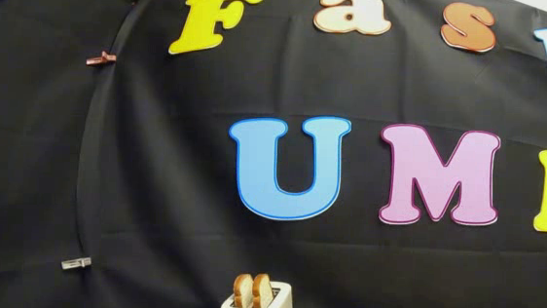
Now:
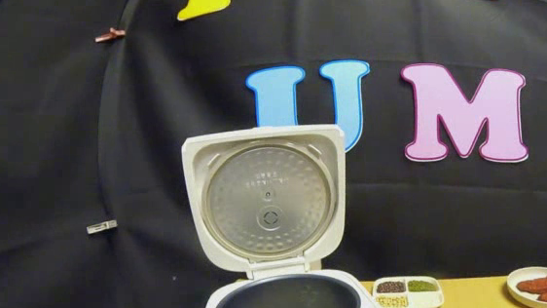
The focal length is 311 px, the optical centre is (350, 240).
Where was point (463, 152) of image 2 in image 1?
[435, 216]
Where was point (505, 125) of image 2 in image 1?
[477, 188]
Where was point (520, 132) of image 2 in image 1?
[491, 195]
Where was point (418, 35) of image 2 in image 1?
[401, 92]
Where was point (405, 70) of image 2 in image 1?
[385, 131]
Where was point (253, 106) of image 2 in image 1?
[234, 157]
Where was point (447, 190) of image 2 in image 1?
[417, 252]
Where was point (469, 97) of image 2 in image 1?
[445, 160]
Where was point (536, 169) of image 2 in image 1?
[504, 230]
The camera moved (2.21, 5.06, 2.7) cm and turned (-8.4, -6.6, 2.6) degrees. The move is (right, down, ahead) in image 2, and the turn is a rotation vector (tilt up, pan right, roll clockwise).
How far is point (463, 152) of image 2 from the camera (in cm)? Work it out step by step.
Match in image 1: (435, 216)
Lens distortion: too large to triangulate
Depth ≈ 75.1 cm
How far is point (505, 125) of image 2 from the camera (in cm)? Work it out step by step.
Match in image 1: (477, 188)
Lens distortion: too large to triangulate
Depth ≈ 71.6 cm
